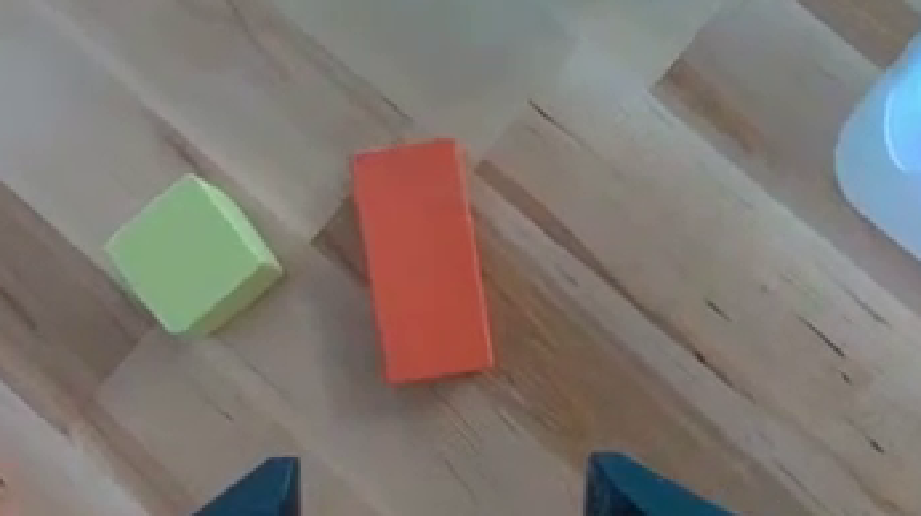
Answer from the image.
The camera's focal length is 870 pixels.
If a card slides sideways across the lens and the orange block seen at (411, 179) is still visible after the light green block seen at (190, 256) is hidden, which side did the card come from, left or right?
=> Left
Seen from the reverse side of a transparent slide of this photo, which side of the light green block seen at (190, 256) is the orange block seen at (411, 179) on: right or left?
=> Left
